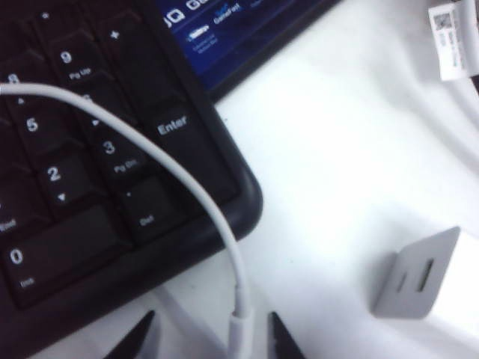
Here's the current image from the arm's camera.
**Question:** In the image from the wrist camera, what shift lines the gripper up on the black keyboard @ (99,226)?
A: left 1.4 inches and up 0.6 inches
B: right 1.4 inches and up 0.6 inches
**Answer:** A

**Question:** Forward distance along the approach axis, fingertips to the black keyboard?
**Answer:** 0.8 inches.

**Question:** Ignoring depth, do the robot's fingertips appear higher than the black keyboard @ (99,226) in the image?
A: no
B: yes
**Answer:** A

